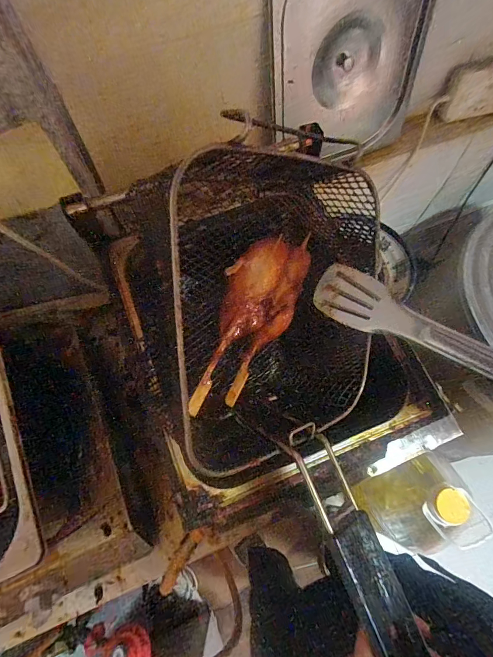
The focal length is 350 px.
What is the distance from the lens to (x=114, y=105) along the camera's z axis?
51.3 cm

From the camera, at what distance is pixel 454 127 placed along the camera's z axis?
74.9cm

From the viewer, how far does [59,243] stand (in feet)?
1.703

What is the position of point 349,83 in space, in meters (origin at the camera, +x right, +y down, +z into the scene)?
(0.176, -0.420, 0.603)

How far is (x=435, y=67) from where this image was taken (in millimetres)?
706

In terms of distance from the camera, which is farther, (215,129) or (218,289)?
(215,129)

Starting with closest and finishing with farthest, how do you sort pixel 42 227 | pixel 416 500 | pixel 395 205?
pixel 42 227 → pixel 395 205 → pixel 416 500

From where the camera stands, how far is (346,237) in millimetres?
313

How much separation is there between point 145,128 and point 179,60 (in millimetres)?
105

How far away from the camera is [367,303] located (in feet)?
0.913

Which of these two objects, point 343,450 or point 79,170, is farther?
point 79,170

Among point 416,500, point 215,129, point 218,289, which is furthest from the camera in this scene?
point 416,500

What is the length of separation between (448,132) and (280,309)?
2.364 ft

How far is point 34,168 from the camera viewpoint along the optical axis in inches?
17.09

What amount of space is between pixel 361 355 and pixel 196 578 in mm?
1253

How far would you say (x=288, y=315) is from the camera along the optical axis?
0.322 metres

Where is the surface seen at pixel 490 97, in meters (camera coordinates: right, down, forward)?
(0.497, -0.472, 0.717)

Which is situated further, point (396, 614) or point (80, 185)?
point (80, 185)

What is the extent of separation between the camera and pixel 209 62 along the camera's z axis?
1.695ft

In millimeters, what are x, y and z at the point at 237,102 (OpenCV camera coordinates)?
(-15, -371, 578)

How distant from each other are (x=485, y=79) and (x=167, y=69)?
62.1 cm

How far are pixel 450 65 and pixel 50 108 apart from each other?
2.429 ft

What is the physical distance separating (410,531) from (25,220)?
4.154 feet
